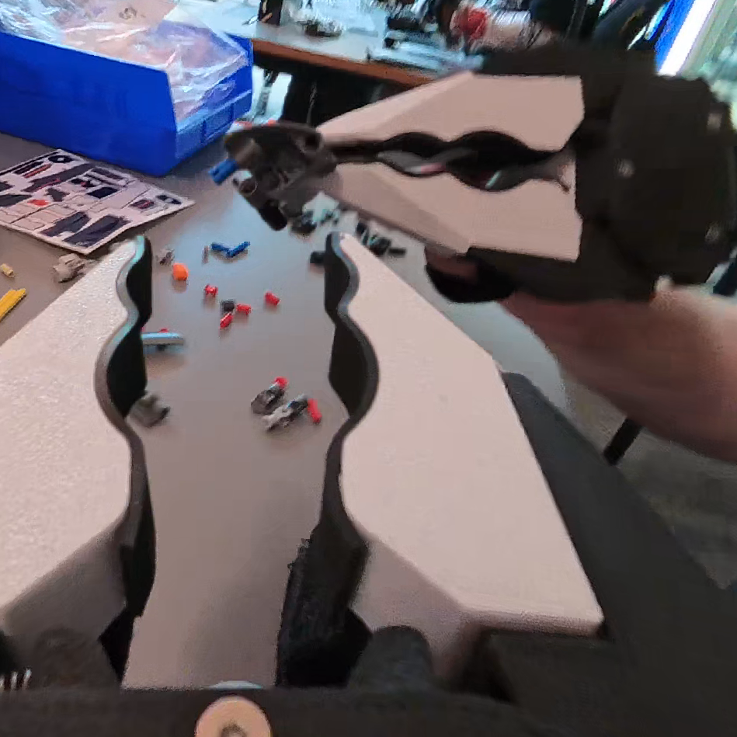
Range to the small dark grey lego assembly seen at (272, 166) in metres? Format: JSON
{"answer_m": 0.177}
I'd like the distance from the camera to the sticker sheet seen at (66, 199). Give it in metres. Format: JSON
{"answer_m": 0.470}
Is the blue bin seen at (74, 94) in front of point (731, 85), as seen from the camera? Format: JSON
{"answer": true}
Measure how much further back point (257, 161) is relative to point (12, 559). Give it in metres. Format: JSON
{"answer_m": 0.107}
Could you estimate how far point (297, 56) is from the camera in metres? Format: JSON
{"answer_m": 1.581}
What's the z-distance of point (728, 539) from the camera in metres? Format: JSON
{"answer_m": 1.598}
